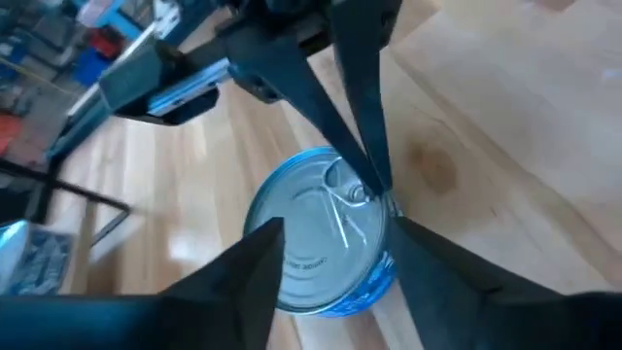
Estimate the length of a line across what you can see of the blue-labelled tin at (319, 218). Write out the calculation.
Real size ≈ 8.4 cm
Edge pixels: (292, 157), (360, 311)
Size in pixels = sqrt((360 - 292)^2 + (311 - 157)^2) = 168 px
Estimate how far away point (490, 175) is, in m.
0.15
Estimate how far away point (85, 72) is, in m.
3.71
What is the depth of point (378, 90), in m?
0.13
